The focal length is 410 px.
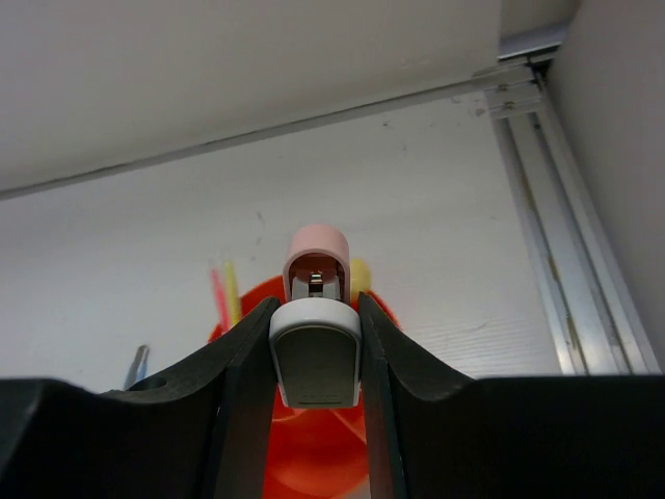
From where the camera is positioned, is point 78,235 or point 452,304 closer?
point 452,304

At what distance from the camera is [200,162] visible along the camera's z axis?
53.0 centimetres

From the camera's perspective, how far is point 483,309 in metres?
0.342

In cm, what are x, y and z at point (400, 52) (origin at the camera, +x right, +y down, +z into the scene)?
(7.3, -22.0, 44.9)

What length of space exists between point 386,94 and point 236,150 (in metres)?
0.198

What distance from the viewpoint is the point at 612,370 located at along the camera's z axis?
30.3 centimetres

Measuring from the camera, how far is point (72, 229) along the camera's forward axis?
54.0 cm

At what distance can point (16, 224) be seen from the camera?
580 mm

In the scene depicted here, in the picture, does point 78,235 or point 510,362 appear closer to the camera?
point 510,362

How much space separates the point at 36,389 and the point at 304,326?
0.078 metres

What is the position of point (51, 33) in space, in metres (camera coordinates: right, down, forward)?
(-0.293, -0.226, 0.420)

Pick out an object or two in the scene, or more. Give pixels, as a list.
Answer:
- pink-topped eraser (315,359)

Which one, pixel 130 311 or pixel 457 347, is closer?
pixel 457 347

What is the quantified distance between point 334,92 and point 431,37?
125 mm

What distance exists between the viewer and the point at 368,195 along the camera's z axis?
1.410ft

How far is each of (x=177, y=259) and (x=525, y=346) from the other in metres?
0.363

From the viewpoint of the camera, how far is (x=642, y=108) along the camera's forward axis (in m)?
0.315

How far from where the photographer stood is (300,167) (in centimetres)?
47.4
